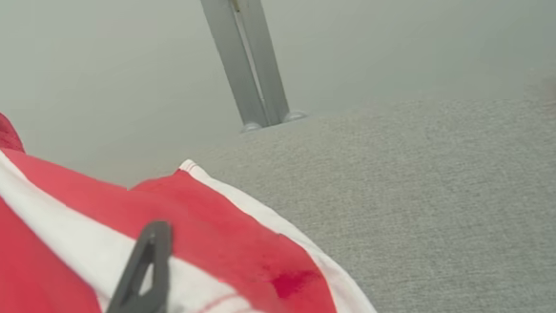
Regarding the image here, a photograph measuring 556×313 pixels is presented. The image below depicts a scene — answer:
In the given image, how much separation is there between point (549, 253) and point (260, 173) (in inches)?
7.30

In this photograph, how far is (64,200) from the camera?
0.533 ft

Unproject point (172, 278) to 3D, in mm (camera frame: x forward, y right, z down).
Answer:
(83, -19, 22)

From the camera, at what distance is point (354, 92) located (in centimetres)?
74.2

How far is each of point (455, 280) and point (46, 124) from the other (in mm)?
733

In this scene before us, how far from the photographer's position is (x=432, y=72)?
0.724 meters

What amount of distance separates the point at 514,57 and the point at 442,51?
8.7cm

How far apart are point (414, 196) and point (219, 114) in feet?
1.650

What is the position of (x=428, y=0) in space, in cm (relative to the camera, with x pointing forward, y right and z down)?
(67.8, 18.3, -19.5)

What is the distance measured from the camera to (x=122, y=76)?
0.732 meters

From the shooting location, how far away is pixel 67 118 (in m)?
0.770

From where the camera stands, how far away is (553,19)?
0.689m

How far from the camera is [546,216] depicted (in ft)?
0.866

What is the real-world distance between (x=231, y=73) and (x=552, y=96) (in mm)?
449

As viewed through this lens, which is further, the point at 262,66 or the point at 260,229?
the point at 262,66

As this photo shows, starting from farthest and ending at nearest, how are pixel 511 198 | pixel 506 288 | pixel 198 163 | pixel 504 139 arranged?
pixel 198 163 → pixel 504 139 → pixel 511 198 → pixel 506 288

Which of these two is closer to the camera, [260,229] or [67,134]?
[260,229]

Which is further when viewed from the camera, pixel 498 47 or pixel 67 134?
pixel 67 134

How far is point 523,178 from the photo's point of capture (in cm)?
29.3

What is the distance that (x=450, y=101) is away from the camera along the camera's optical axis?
404 millimetres

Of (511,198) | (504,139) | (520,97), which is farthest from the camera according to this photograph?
(520,97)

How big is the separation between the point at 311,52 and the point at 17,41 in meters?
0.458

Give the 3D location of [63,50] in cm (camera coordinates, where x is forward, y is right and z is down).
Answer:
(71.0, -33.6, -17.3)
